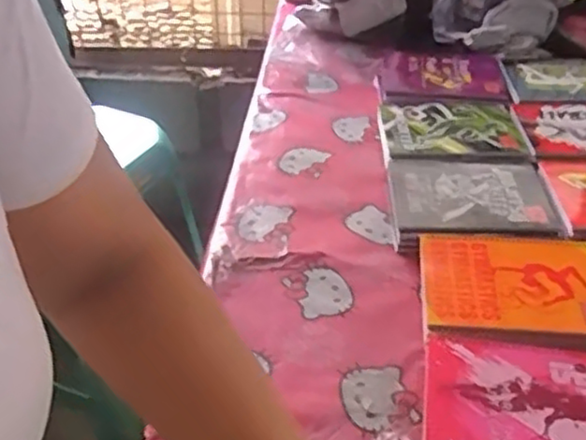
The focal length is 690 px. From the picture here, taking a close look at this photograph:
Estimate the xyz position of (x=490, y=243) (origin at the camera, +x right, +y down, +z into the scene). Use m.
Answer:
(0.226, 0.027, 0.787)

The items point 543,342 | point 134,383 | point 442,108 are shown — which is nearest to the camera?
point 134,383

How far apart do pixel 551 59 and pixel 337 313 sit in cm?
67.9

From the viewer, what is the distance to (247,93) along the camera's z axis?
165.5 centimetres

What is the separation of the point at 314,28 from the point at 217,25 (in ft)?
1.217

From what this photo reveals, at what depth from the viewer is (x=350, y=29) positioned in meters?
1.286

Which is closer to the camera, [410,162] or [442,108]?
[410,162]

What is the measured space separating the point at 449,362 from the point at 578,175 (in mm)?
376

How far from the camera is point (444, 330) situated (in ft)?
2.278

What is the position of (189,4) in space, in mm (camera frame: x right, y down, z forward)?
(-236, -492, 1585)

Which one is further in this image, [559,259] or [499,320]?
[559,259]

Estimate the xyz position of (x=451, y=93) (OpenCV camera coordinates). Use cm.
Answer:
(25.0, -19.9, 108.2)

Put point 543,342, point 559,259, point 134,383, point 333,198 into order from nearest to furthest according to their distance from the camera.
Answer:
point 134,383 < point 543,342 < point 559,259 < point 333,198

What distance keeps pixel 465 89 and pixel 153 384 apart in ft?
2.759

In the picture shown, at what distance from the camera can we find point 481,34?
1.221 metres

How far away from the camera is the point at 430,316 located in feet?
2.345

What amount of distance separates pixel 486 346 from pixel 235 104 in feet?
3.648

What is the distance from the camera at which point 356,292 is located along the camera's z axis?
0.788m

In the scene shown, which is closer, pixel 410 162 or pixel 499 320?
pixel 499 320

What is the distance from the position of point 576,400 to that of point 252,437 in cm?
36.8

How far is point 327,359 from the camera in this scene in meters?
0.716

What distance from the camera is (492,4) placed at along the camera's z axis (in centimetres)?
127.5

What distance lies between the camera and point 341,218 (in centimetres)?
88.1
